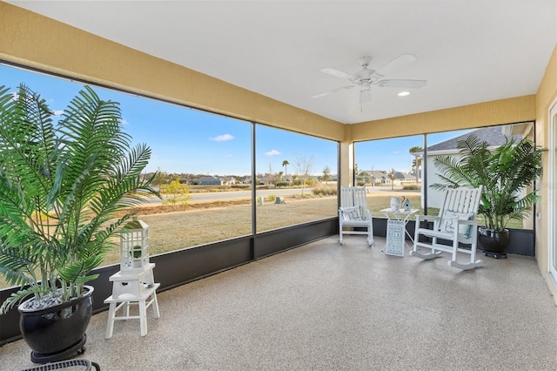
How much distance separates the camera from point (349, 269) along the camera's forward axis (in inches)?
152

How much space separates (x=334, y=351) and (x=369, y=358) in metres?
0.24

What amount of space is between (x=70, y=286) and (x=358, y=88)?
3817 mm

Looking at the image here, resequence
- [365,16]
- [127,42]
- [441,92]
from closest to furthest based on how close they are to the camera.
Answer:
1. [365,16]
2. [127,42]
3. [441,92]

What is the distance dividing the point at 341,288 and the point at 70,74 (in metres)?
3.44

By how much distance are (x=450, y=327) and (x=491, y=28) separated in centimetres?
259

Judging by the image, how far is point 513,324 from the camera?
236cm

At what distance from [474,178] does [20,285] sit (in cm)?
582

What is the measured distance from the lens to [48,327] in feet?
6.12

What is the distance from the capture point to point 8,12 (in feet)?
7.00

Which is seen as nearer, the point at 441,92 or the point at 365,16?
the point at 365,16

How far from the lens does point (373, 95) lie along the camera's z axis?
4293 millimetres

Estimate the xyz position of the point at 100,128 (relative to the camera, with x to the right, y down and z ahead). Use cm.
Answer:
(-130, -42, 204)

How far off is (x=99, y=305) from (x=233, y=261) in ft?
5.70

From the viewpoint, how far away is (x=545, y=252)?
3482 millimetres

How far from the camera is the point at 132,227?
2.44 metres

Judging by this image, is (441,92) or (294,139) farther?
(294,139)

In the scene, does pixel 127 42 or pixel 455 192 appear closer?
pixel 127 42

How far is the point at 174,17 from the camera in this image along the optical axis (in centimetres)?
230

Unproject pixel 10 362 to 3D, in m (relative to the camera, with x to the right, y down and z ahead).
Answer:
(-1.88, 1.24, 1.96)

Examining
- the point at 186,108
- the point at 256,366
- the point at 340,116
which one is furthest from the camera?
the point at 340,116

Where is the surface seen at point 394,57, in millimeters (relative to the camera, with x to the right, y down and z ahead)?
(1237, -1367, 2979)

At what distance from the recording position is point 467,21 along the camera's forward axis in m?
2.34
